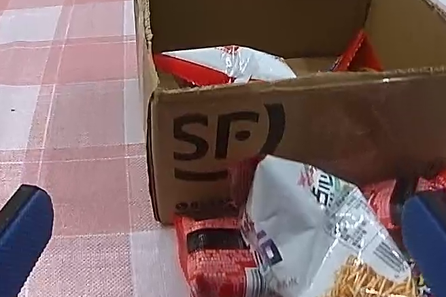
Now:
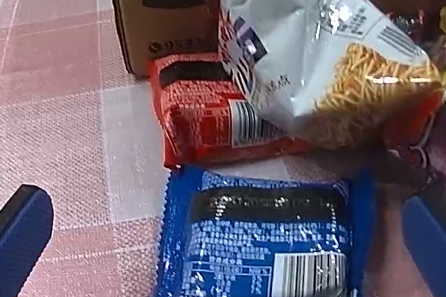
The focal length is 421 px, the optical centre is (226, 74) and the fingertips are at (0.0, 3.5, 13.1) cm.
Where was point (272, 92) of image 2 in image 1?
[282, 287]
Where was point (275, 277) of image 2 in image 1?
out of view
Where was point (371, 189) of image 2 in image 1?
out of view
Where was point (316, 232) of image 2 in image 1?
out of view
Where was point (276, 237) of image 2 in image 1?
out of view
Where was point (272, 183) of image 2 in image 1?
out of view
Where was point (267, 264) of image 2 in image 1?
out of view
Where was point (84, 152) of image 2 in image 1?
[117, 291]
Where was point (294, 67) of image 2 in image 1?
[302, 272]
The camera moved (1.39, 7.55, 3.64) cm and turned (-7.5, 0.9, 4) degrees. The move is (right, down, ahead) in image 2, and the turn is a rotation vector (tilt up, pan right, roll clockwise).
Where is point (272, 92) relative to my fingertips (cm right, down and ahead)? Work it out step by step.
Match in image 1: (282, 287)
Lens distortion: too large to triangulate
Depth by eye: about 17.7 cm
Right of the camera = (x - centre x) * depth / focal length = (272 - 226) * 17.7 / 421 = 1.9 cm
Down from the camera = (y - centre y) * depth / focal length = (92 - 74) * 17.7 / 421 = 0.8 cm
Offset = (right, down, depth) - fingertips = (1.9, 0.8, 17.7) - (0.0, 3.5, 13.1) = (1.9, -2.7, 4.6) cm
Between the fingers? no
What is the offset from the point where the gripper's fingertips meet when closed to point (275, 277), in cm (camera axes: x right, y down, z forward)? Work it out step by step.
Match in image 1: out of view, so can't triangulate
Depth by eye: about 15.6 cm
Right of the camera: about 2.0 cm
Down from the camera: about 8.3 cm
Offset = (right, down, depth) - fingertips = (2.0, 8.3, 15.6) - (0.0, 3.5, 13.1) = (2.0, 4.8, 2.5) cm
Between the fingers? no
